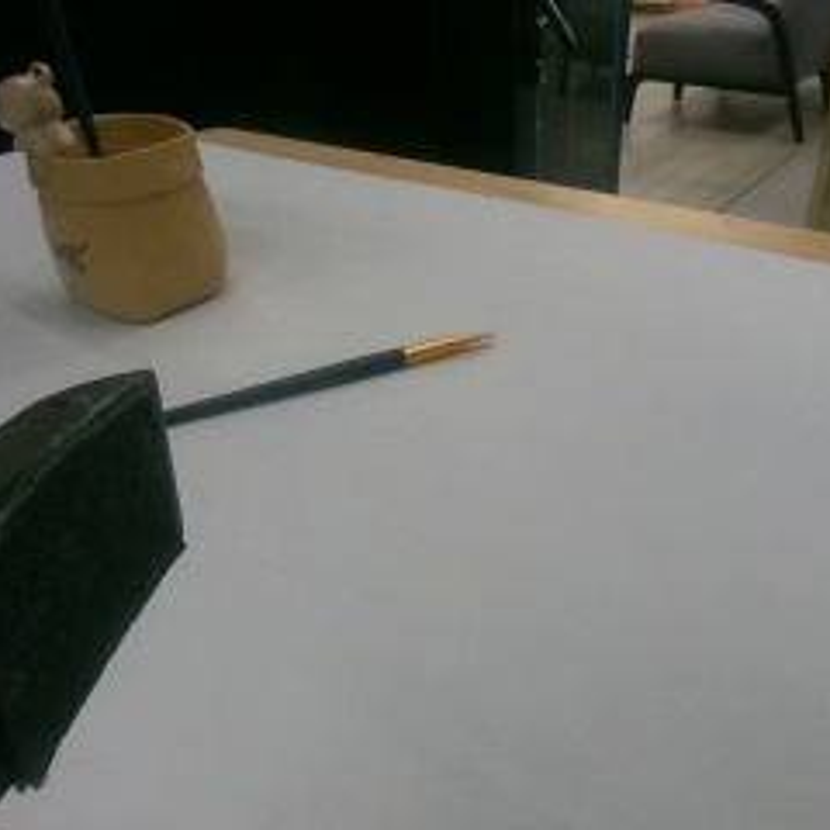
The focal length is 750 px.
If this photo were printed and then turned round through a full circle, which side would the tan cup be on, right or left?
left
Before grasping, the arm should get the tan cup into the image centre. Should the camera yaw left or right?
left
